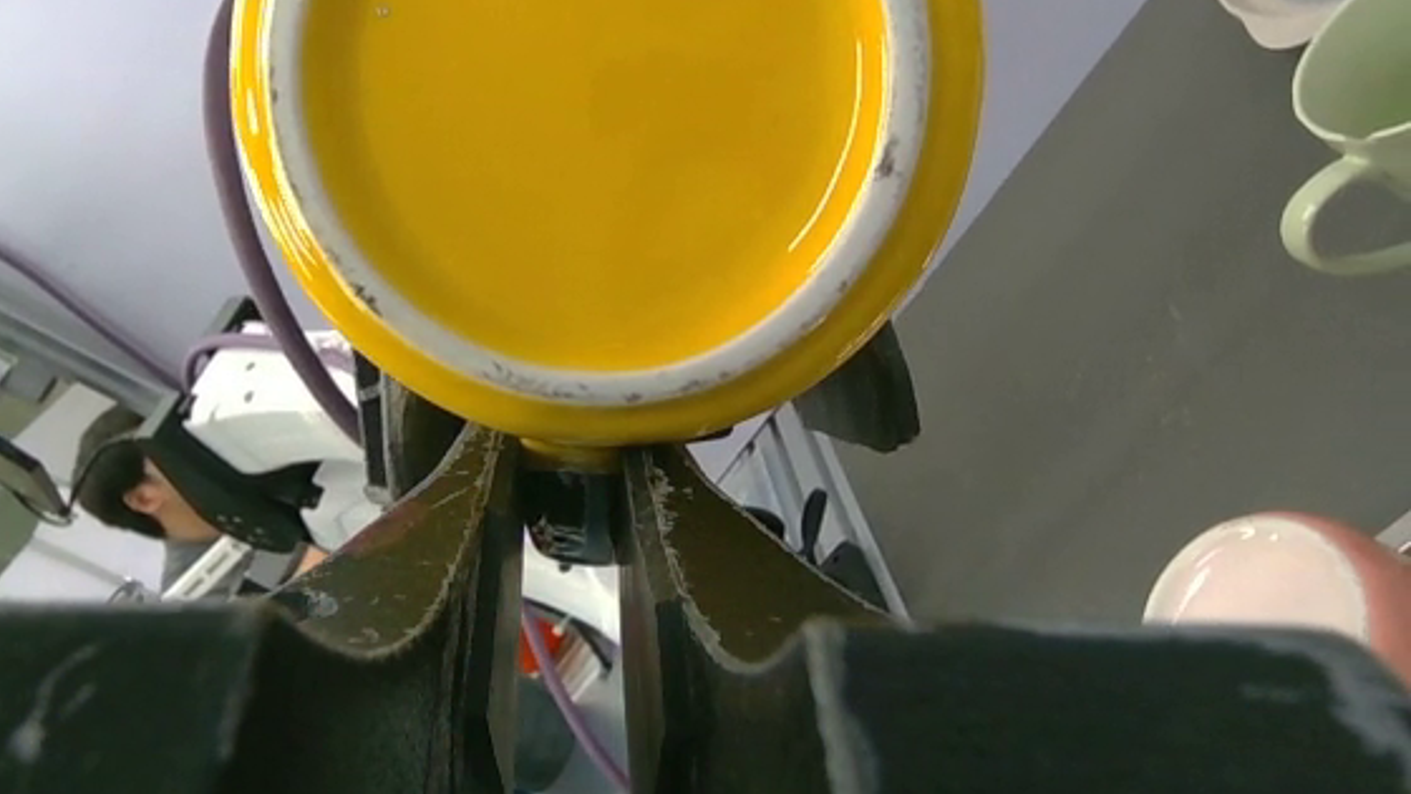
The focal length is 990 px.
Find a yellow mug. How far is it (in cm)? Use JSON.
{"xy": [608, 66], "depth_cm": 9.8}
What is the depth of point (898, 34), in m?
0.095
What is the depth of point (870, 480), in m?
0.675
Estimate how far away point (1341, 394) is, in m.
0.398
